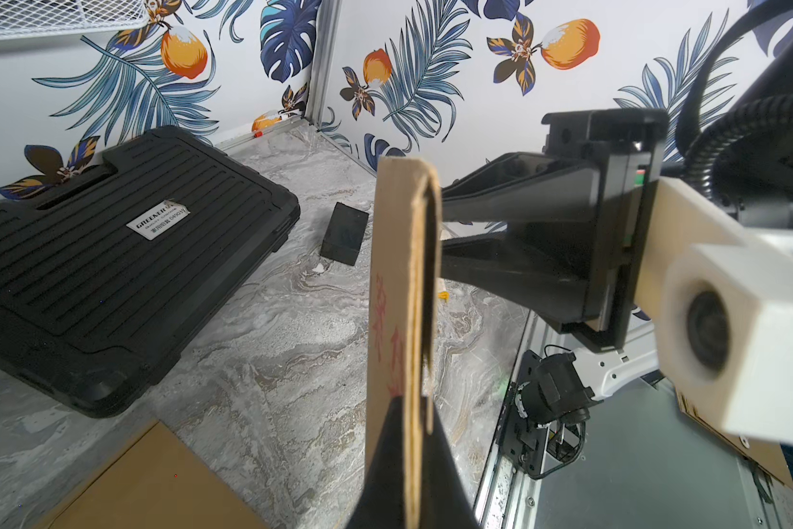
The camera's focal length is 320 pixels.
[request] The small black box, length end to end? Answer in metres.
[reply] 0.112
[request] Would you mind estimating how wide the small black box is? Answer in metres.
[reply] 0.071
[request] Which is the closer of the two, the black ribbed case or the small black box?
[reply] black ribbed case
